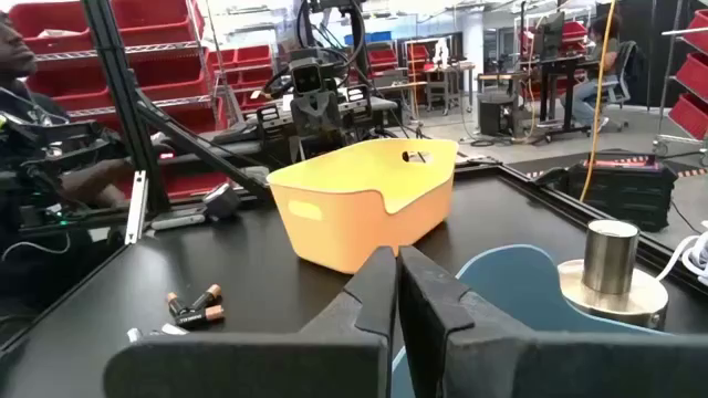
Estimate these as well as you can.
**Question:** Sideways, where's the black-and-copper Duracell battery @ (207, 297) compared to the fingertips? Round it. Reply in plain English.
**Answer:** To line the gripper up with the black-and-copper Duracell battery @ (207, 297), it needs to move 8 in left.

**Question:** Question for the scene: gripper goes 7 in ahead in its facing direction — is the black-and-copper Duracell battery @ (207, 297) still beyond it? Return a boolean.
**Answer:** true

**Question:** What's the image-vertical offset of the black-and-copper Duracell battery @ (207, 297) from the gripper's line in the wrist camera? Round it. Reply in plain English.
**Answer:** In the gripper frame, the vertical correction needed to align with the black-and-copper Duracell battery @ (207, 297) is 8 in down.

